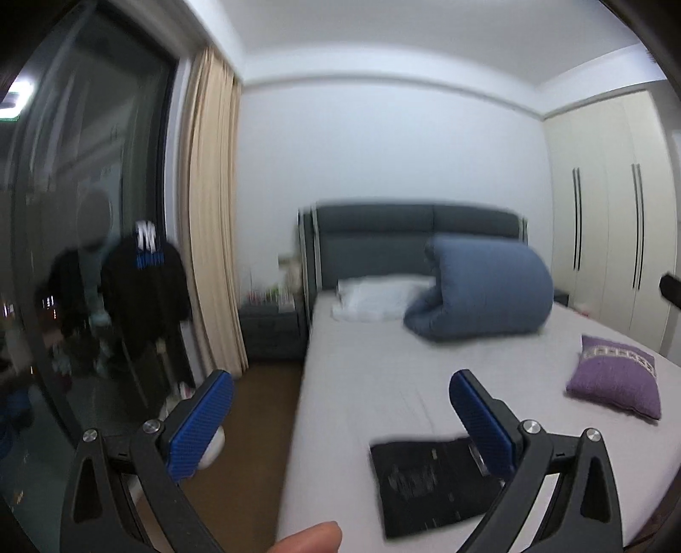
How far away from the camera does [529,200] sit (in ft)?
7.365

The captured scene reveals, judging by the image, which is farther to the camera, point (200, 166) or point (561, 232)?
point (561, 232)

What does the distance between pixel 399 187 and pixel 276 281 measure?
146.1 cm

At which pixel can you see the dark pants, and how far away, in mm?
[430,481], 413 mm

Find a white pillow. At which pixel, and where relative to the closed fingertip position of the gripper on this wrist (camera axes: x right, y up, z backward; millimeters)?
[375,298], offset (216, -1, -1482)

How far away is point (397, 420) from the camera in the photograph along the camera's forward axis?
643mm

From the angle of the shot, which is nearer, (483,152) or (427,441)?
(427,441)

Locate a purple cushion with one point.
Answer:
(617, 381)

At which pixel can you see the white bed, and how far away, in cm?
(383,383), 82.8 cm

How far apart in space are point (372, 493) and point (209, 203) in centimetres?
201.0

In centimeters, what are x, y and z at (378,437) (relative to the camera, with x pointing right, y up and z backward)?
(9.7, -36.6, -58.4)

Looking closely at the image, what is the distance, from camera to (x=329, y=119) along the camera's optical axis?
202.9 centimetres

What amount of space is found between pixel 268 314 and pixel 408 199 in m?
1.630

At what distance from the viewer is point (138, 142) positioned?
114.2cm

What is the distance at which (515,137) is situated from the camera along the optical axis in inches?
80.64

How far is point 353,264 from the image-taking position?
2242 mm

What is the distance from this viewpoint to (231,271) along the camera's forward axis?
84.65 inches

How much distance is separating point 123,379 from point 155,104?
1.819m

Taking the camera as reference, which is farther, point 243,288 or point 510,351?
point 243,288

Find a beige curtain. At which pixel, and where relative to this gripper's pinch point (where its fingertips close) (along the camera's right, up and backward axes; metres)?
[209, 213], offset (-1.000, 0.641, -1.625)

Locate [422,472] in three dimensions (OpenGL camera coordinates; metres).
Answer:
(0.174, -0.382, -0.441)

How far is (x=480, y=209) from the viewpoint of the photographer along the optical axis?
7.073ft

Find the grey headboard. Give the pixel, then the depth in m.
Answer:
(383, 230), 2.187 m
